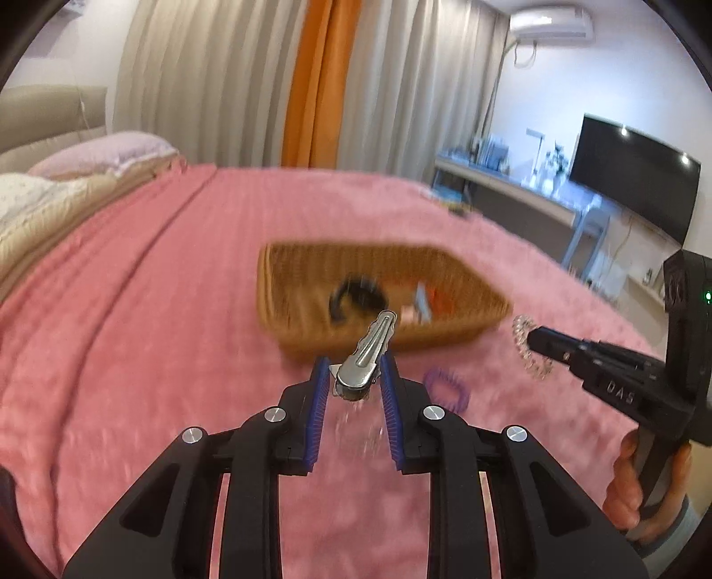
Question: Which sits closer to the camera, point (284, 126) or point (368, 480), in this frame?
Answer: point (368, 480)

Question: Find a silver metal hair clip and give the pixel. Answer can't see it if you can't see it.
Answer: (366, 351)

Question: Do you see a pink bedspread anywhere?
Answer: yep

Question: Where in the image do you see a desk, and how far from the camera (in centimeters)? Answer can't see it if you can't see it.
Answer: (511, 187), 138.8 cm

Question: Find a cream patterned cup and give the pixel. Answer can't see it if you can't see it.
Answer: can't see it

Question: the depth at the wicker basket seen at (445, 332)? Measure in centimeters. Leave out the unit. Answer can't see it if you can't see it.
Answer: 25.2

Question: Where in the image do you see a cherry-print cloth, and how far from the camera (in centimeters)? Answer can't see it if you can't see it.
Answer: can't see it

